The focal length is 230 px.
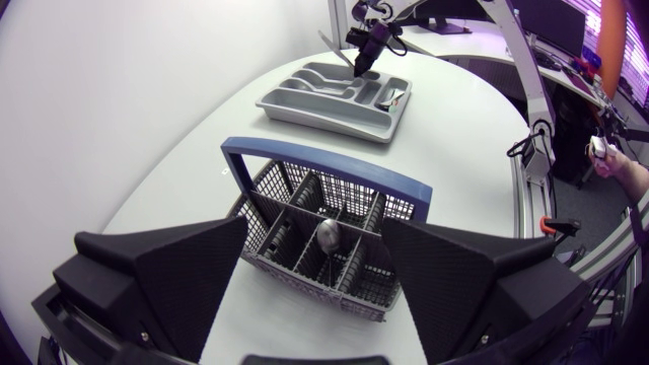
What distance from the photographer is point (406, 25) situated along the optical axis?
1165mm

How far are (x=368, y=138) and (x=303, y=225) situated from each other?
0.271 m

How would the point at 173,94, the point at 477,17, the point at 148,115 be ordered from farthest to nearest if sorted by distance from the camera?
1. the point at 477,17
2. the point at 173,94
3. the point at 148,115

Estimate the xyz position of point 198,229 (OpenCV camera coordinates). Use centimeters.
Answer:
(-4.2, 2.3, 7.3)

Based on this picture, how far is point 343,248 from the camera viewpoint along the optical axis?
0.913 feet

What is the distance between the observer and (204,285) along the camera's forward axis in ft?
0.223

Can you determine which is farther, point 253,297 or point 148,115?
point 148,115

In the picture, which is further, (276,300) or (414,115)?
(414,115)

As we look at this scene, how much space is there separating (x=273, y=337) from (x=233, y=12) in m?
0.924

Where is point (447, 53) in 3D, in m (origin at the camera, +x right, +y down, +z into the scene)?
(0.597, -0.506, 0.820)

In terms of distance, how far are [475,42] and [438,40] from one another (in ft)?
0.906

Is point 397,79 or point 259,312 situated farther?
point 397,79

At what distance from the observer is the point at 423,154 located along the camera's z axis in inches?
17.64

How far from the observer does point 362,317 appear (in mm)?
264

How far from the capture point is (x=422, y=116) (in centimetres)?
53.4

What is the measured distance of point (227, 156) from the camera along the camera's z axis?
23.8 centimetres

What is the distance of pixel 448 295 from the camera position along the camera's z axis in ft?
0.183

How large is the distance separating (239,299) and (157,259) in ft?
1.064

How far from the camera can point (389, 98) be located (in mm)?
594

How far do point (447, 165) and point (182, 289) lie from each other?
0.480m

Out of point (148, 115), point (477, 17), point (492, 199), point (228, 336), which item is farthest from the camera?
point (477, 17)

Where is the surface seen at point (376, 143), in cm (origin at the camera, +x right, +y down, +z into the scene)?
(13.6, -4.8, 49.1)

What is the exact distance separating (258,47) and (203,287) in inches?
37.04
